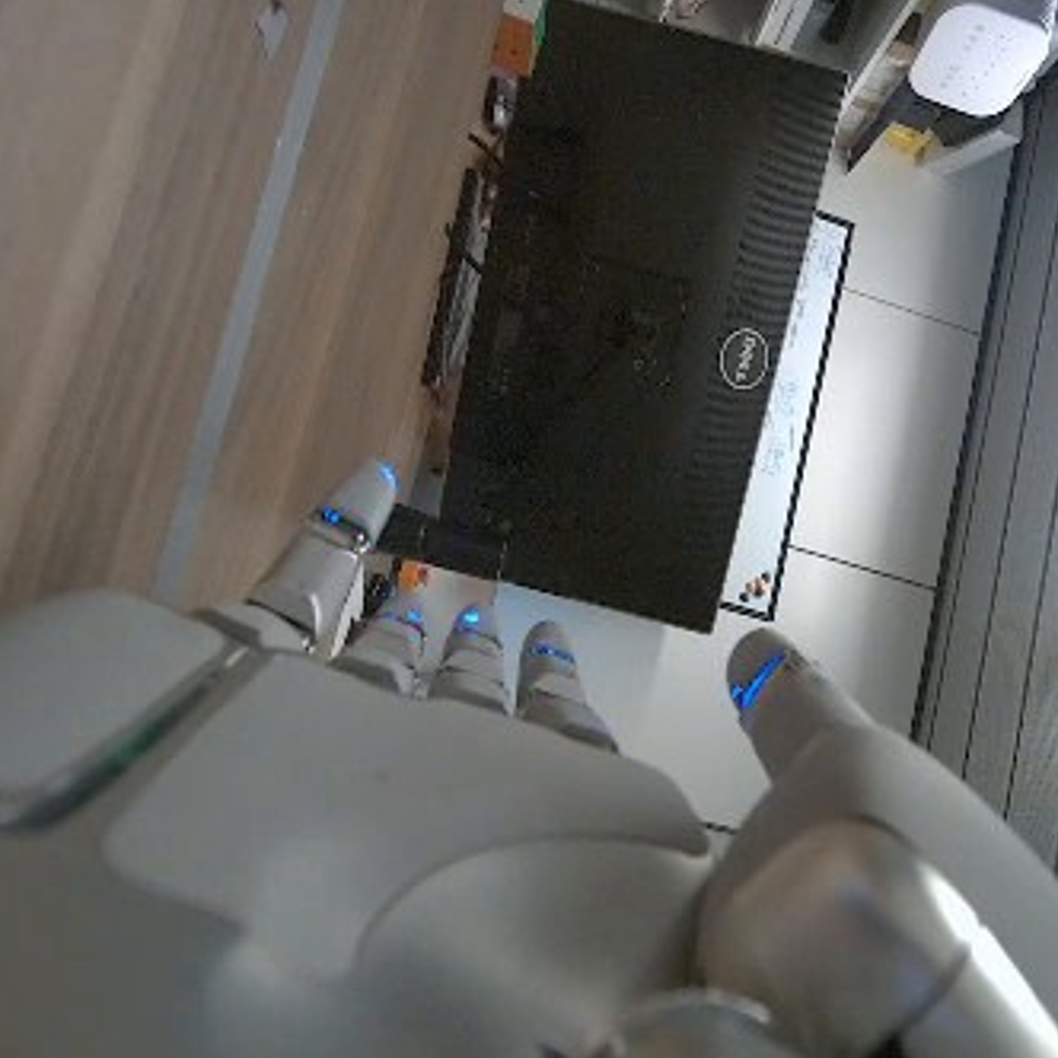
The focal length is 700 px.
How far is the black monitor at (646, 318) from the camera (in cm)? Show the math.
Real size ≈ 35.0 cm
Edges: (486, 278), (783, 353)
Size in pixels = √((783 - 486)² + (353 - 278)²) = 306 px
Distance = focal length · real size / size in pixels = 700 · 35.0 / 306 = 80.1 cm
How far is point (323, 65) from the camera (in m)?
0.259
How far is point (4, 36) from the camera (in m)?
0.127
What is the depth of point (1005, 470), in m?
2.108
